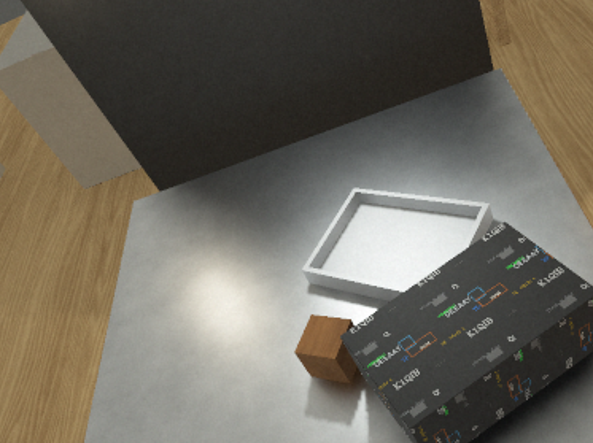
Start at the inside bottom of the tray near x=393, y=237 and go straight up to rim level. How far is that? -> 2.4 cm
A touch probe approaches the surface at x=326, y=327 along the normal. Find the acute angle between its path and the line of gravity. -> 0 deg
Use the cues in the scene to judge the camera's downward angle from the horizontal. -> 39 deg
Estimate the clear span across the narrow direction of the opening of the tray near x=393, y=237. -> 15.9 cm
